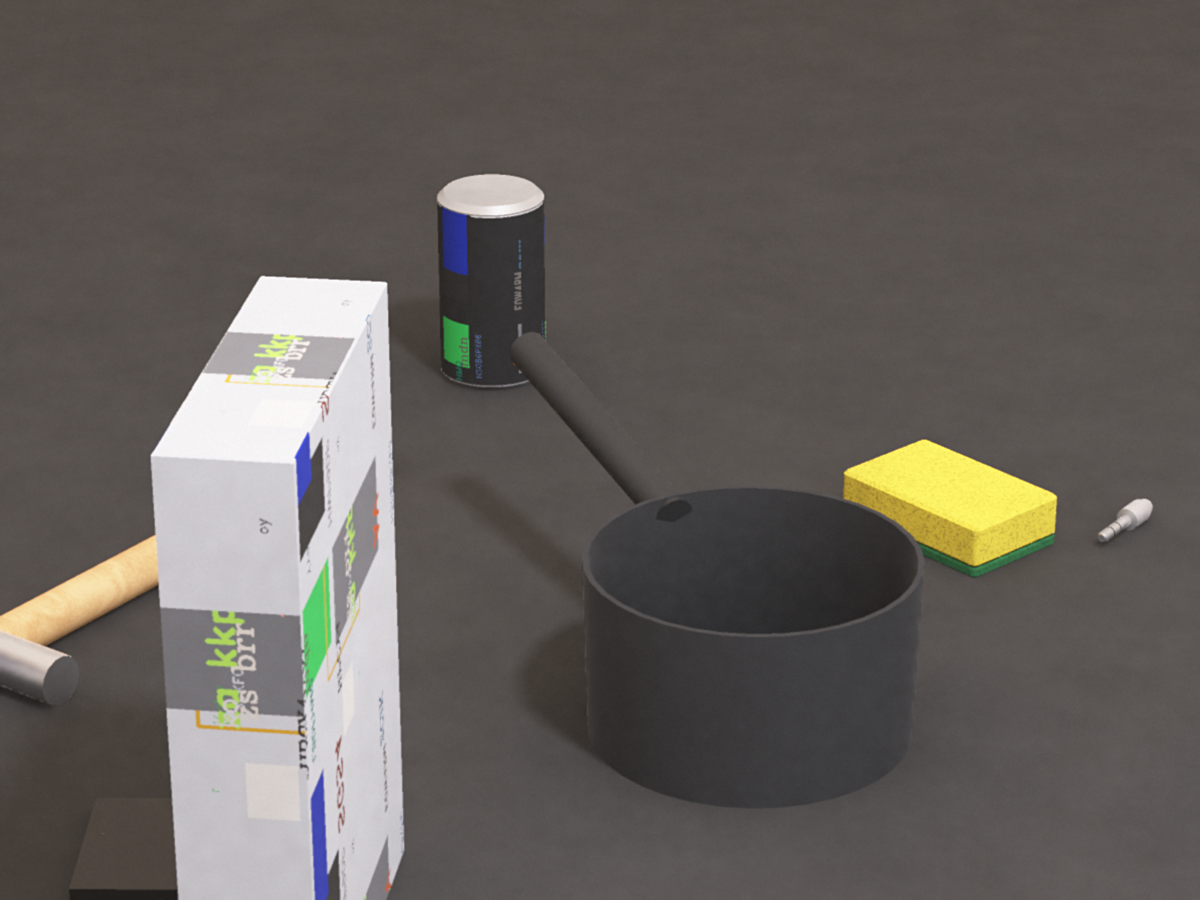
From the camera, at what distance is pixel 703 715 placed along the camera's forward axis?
1.615 meters

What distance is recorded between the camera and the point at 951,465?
192.2 cm

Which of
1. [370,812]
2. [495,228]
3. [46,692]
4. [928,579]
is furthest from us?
[495,228]

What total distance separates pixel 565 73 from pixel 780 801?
115.5cm

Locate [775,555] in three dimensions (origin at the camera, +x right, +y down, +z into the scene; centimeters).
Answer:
(9.2, 5.5, 175.6)

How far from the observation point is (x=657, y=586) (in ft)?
5.737

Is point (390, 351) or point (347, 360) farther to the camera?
point (390, 351)

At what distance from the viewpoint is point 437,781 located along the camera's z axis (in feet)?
5.436

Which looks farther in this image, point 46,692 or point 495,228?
point 495,228

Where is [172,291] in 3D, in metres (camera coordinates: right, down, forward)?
(-0.286, -0.106, 2.253)

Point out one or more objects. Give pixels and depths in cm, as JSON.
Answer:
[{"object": "box", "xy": [284, 603], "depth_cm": 133.1}, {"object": "sponge", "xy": [956, 506], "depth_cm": 187.2}]

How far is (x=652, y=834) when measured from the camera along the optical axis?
5.284ft

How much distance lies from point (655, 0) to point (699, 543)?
119.1 centimetres

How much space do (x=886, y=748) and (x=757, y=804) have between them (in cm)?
7.3

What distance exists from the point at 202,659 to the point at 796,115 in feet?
4.335

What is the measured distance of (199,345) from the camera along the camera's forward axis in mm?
2167

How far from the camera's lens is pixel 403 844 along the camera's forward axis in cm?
159.4

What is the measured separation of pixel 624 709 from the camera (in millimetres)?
1643
